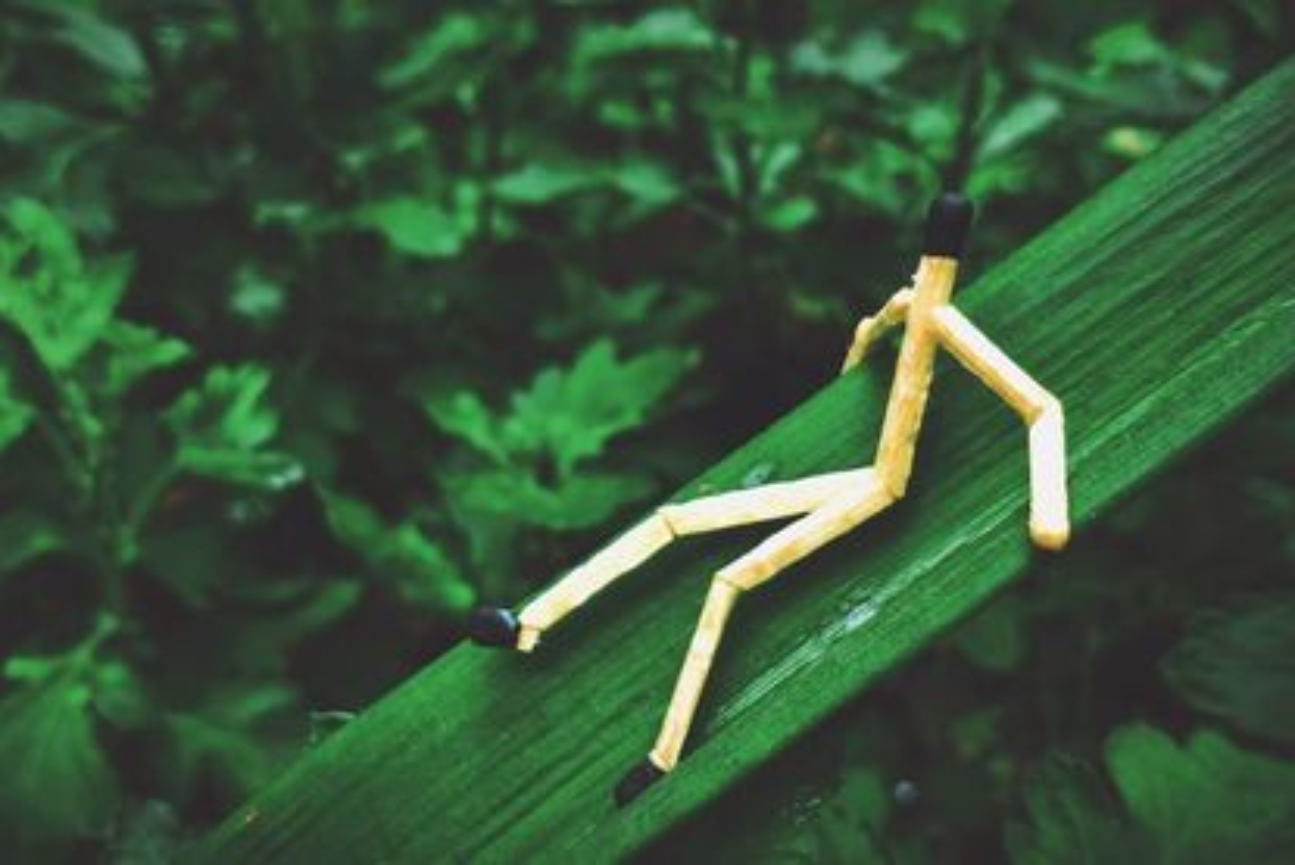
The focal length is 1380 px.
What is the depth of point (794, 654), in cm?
11.5
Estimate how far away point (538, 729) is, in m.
0.121
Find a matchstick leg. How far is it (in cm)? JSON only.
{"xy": [650, 544], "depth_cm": 11.3}
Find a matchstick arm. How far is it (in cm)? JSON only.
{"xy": [1028, 410], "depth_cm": 10.8}
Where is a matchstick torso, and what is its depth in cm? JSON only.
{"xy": [912, 376], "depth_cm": 11.2}
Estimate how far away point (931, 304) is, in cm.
11.1
